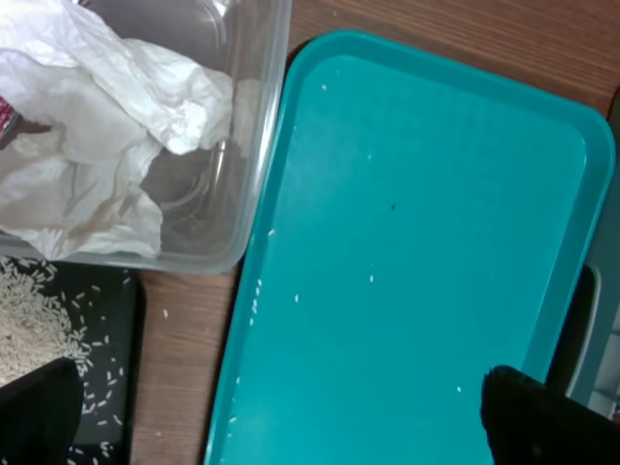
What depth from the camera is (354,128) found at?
323 mm

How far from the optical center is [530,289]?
0.396 metres

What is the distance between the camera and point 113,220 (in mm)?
195

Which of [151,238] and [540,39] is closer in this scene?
[151,238]

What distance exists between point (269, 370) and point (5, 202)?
0.740 ft

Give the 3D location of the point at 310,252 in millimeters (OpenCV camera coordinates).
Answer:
(0, 16, 331)

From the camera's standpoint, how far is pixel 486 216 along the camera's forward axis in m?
0.369

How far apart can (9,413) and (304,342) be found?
0.940ft

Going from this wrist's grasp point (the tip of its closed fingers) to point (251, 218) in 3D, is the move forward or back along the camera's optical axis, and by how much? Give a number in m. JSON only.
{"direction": "forward", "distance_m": 0.118}

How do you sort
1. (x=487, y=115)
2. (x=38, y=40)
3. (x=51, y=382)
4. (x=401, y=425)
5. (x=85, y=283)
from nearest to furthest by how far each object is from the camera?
(x=51, y=382), (x=38, y=40), (x=85, y=283), (x=487, y=115), (x=401, y=425)

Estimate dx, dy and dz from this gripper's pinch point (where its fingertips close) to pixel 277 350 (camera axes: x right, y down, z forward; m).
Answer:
(-0.020, 0.062, 0.244)

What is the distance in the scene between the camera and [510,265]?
1.263 feet

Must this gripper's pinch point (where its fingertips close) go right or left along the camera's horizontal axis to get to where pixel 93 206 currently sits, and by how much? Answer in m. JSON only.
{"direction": "left", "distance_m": 0.106}

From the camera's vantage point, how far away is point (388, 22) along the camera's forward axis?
0.318 meters

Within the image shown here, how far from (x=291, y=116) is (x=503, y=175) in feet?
0.625

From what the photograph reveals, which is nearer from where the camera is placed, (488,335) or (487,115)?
(487,115)

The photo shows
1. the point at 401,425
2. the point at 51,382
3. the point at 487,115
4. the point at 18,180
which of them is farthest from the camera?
the point at 401,425

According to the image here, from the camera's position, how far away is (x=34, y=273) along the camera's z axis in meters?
0.278

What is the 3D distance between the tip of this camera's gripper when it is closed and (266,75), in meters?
0.154

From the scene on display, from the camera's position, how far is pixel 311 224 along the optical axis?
0.327 meters

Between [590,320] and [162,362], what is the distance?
36.7cm

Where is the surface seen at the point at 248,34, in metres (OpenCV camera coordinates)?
(-0.040, -0.128, 0.268)

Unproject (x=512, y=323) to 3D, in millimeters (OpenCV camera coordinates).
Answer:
(186, 84, 397)

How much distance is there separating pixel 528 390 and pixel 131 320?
28.1 cm

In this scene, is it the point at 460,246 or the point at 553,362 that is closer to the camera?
the point at 460,246

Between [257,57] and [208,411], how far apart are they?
0.269 metres

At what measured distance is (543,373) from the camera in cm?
40.3
